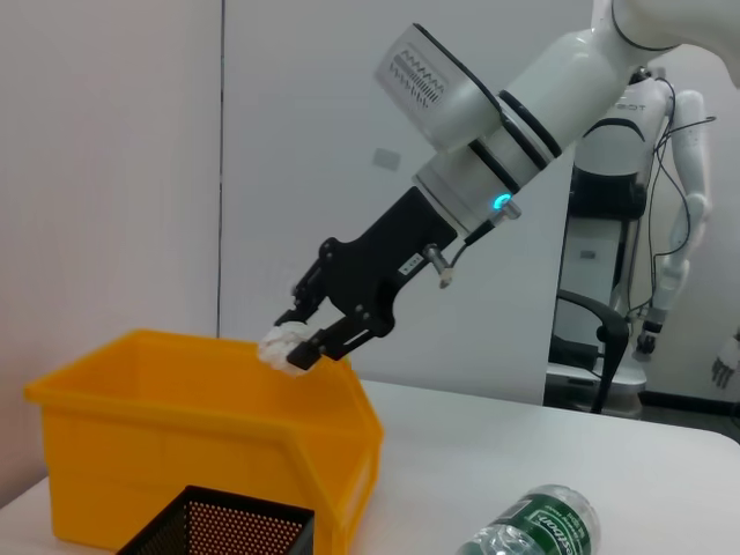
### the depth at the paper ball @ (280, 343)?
50 cm

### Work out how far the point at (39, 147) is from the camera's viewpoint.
55 cm

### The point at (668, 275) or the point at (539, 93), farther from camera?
the point at (668, 275)

